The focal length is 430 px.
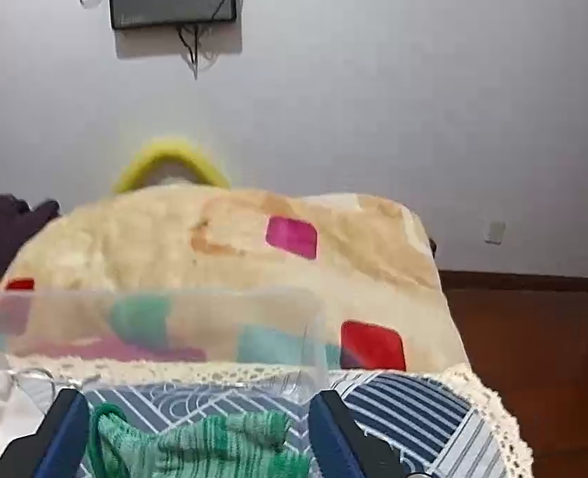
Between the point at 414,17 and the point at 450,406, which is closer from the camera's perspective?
the point at 450,406

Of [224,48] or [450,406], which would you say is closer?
[450,406]

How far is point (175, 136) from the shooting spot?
55.96 inches

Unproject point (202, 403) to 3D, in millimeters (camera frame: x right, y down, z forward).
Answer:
(-59, 109, 268)

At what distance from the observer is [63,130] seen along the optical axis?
4.461ft

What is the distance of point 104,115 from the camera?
4.458ft

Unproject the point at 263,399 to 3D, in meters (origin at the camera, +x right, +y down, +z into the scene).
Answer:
(-0.018, 0.106, 0.275)

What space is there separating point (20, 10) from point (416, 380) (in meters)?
1.605

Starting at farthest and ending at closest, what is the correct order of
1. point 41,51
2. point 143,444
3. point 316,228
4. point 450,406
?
point 41,51 > point 316,228 > point 450,406 > point 143,444

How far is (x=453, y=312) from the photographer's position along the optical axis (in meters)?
1.609

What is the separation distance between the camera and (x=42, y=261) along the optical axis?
0.597m

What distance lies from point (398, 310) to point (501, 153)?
47.74 inches

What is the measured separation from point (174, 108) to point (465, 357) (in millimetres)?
1191

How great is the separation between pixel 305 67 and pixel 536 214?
1.119 metres

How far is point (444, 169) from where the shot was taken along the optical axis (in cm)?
154.5

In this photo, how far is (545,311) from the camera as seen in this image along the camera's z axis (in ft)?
5.475

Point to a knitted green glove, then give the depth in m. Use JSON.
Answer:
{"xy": [202, 463], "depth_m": 0.166}

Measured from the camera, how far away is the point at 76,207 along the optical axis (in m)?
1.487
